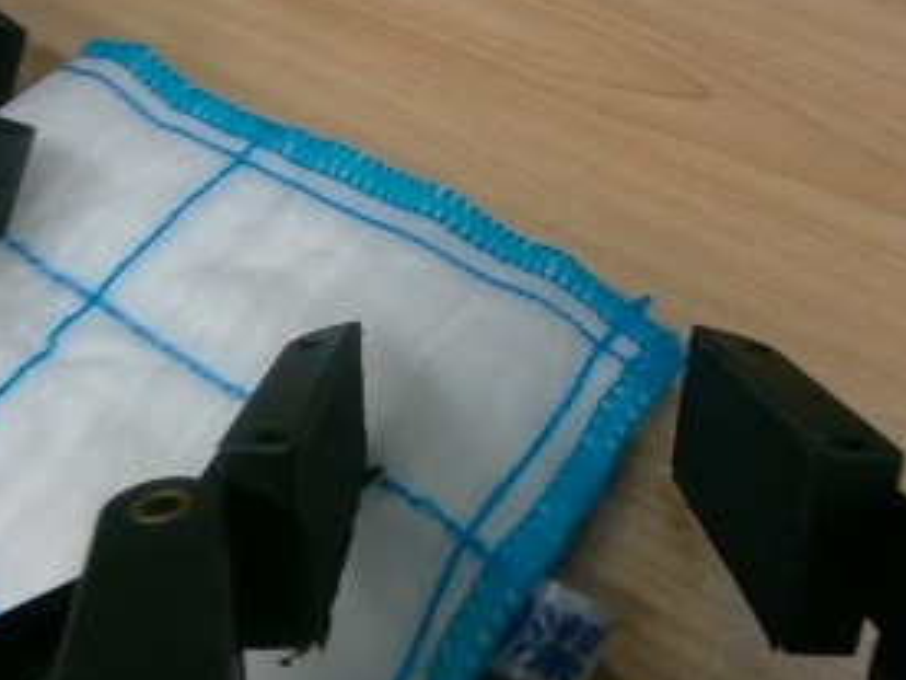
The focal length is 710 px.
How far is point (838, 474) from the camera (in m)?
0.066
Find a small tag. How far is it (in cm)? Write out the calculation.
Position in the image: (553, 635)
Edges: (515, 622), (594, 662)
Apparent size = √((594 - 515)² + (662 - 622)²) = 89 px
Physical size ≈ 1.2 cm
Distance = focal length · physical size / apparent size = 710 · 1.2 / 89 = 9.6 cm
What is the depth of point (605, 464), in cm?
11.1
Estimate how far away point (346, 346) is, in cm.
8.9
